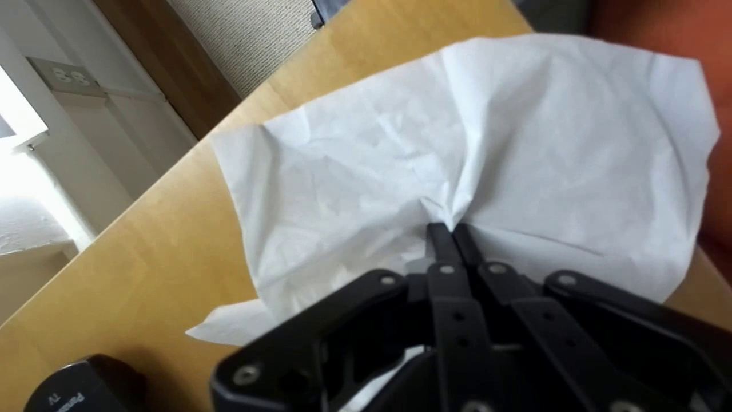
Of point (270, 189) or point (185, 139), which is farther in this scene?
point (185, 139)

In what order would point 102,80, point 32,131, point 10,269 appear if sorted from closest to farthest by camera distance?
point 10,269
point 32,131
point 102,80

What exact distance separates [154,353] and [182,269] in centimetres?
4.6

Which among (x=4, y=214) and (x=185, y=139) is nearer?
(x=4, y=214)

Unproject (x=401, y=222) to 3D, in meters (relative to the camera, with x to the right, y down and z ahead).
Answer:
(0.013, 0.006, 0.162)

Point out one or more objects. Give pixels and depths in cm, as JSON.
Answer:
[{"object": "towel", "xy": [355, 166], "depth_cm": 16.2}]

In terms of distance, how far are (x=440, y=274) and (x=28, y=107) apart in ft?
1.904

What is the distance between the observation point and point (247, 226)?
0.551 ft

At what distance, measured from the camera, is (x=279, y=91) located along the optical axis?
17.4 centimetres

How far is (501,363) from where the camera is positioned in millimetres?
91

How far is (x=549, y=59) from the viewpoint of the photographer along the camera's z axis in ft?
0.470

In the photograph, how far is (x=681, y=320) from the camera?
0.103 metres

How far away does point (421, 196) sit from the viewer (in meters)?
0.159

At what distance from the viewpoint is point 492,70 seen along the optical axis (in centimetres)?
14.5

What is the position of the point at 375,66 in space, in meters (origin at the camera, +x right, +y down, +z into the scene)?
(0.003, -0.056, 0.167)

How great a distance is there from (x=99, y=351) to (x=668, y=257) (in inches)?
9.84

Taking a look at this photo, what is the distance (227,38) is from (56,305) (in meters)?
0.917

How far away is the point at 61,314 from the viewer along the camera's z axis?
0.206m
